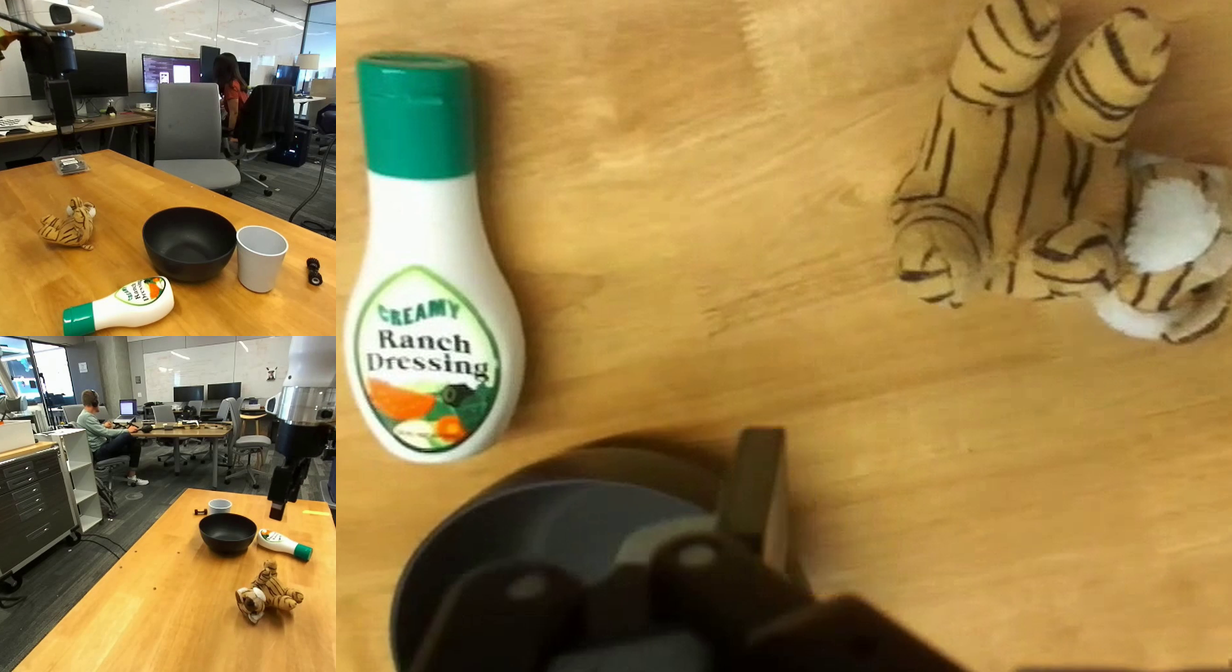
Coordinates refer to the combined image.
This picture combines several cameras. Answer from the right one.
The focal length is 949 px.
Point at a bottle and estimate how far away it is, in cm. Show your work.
Position in the image: (425, 260)
Edges: (435, 57), (435, 464)
Size in pixels = 464 - 57 = 407 px
Physical size ≈ 15.0 cm
Depth = focal length · physical size / size in pixels = 949 · 15.0 / 407 = 35.0 cm
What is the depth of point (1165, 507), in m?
0.417
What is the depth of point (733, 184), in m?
0.362
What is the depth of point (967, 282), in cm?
28.3
